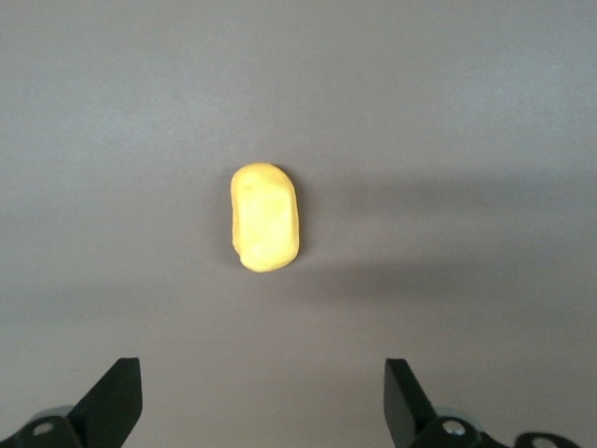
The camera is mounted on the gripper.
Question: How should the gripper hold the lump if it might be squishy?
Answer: Gently, by its longer sides

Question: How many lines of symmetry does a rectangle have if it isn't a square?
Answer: It has two, each running through the midpoints of opposite sides.

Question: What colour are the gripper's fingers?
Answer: Black

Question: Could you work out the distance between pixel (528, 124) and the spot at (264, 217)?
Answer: 0.243 m.

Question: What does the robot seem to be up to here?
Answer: It seems to be lining up its open gripper over a small rounded object, perhaps to pick it up.

